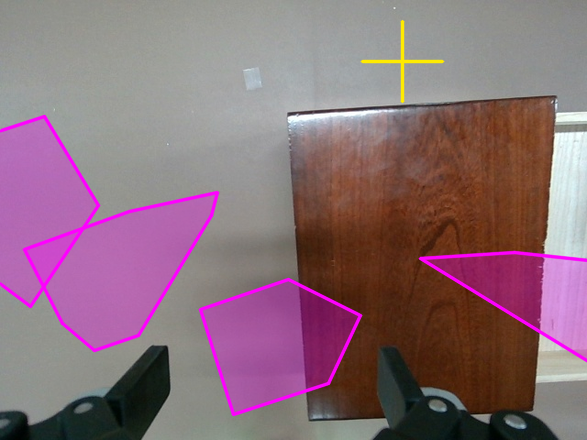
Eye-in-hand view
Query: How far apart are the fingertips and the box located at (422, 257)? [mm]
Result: 247 millimeters
